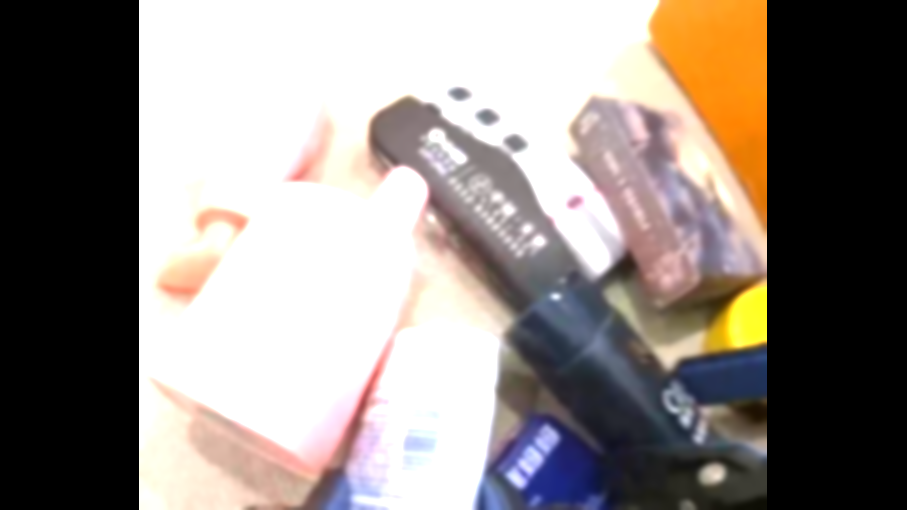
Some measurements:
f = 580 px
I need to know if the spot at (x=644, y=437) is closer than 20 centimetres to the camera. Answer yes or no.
Yes
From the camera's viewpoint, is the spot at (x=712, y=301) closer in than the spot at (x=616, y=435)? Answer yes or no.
No
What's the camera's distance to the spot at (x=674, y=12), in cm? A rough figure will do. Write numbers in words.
Twenty-seven centimetres
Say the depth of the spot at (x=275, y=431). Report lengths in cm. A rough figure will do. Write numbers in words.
Thirteen centimetres
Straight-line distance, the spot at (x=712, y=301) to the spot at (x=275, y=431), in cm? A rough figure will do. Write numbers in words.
Seventeen centimetres
